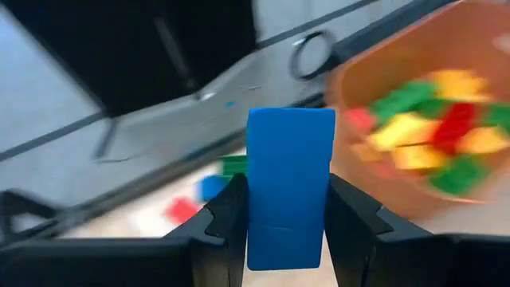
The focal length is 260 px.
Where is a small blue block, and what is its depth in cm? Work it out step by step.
Position in the image: (290, 187)
Edges: (290, 108), (290, 269)
Apparent span = 269 - 108 = 161 px
True span ≈ 6.2 cm
Depth = focal length * true span / apparent span = 260 * 6.2 / 161 = 10.0 cm
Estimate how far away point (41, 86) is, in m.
1.742
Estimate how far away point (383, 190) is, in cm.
28.2
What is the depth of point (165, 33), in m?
1.192
